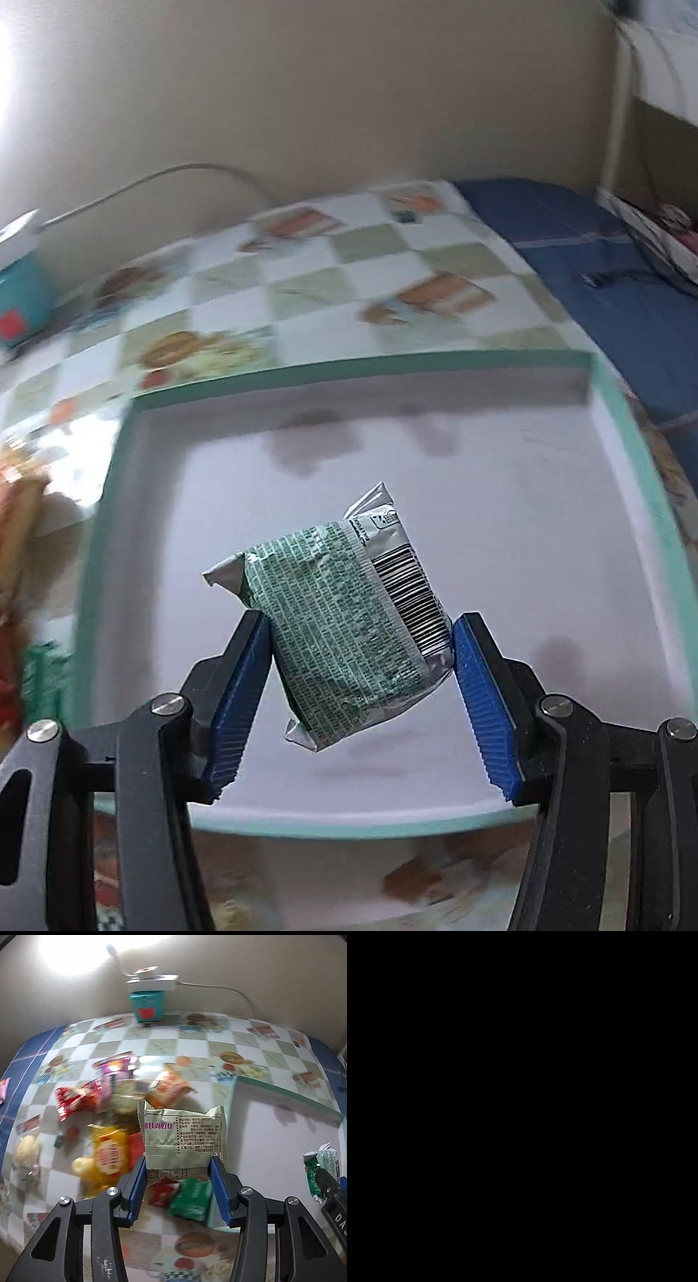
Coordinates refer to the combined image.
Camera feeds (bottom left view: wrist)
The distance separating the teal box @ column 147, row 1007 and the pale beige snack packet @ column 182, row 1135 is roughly fourteen inches.
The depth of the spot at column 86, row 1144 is nine inches.
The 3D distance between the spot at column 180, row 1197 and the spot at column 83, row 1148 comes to six inches.
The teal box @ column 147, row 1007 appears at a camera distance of fourteen inches.
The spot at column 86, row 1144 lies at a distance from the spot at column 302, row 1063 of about twenty inches.
